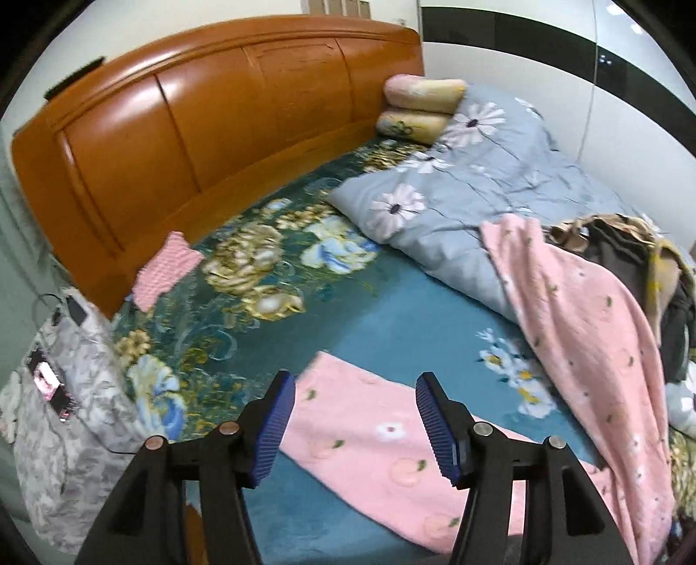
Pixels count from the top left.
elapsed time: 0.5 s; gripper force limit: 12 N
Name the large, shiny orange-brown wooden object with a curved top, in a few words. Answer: A wooden headboard
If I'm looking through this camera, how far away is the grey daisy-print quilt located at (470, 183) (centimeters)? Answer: The grey daisy-print quilt located at (470, 183) is at a depth of 56.5 cm.
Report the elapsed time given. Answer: The elapsed time is 0.5 s.
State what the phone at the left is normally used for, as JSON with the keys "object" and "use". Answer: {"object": "phone", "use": "making calls and sending messages"}
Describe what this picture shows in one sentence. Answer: A two-fingered gripper is held over a bed with a teal floral sheet, a wooden headboard, a grey-blue daisy-print quilt and pink patterned fabric lying on it.
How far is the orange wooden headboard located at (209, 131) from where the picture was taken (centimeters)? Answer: The orange wooden headboard located at (209, 131) sits 48.2 cm from the camera.
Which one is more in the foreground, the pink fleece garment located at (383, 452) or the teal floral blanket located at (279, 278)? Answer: For the pink fleece garment located at (383, 452) versus the teal floral blanket located at (279, 278), closer to the camera is the pink fleece garment.
